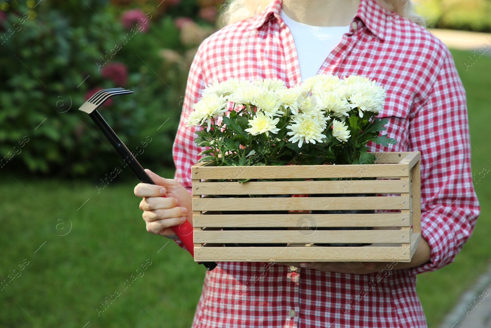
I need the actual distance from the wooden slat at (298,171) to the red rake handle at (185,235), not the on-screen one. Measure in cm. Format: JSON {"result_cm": 24.9}
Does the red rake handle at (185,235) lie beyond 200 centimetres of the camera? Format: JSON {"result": false}
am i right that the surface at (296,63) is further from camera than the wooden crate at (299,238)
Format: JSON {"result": true}
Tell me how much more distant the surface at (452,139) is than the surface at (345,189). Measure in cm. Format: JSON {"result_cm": 18.5}
